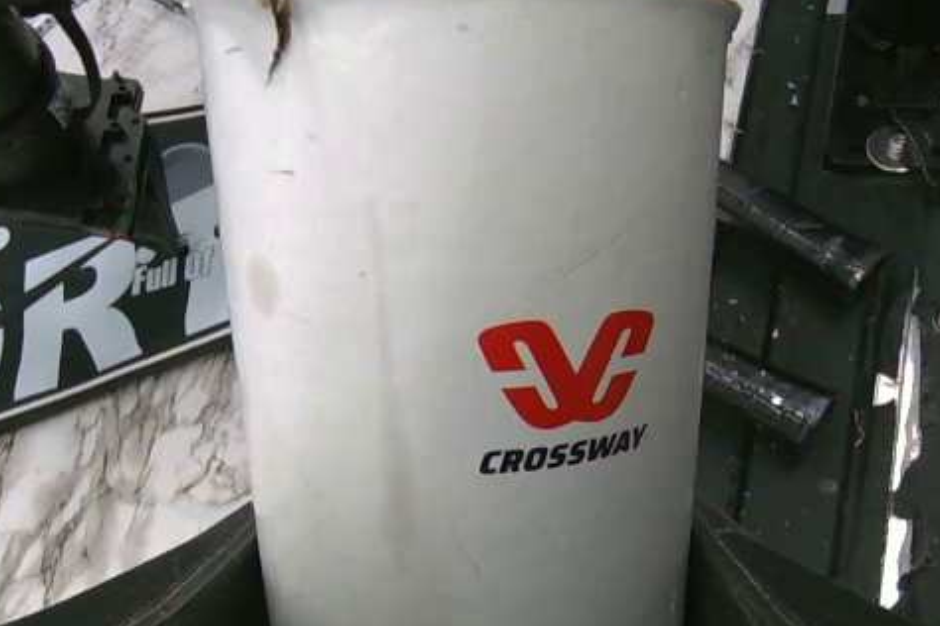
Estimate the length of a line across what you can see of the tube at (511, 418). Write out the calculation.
Actual size ≈ 5.6 cm
Edges: (246, 418), (699, 418)
Apparent size = 699 − 246 = 453 px
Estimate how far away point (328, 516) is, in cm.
8.7
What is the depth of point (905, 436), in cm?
33.6
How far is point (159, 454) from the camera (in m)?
0.42
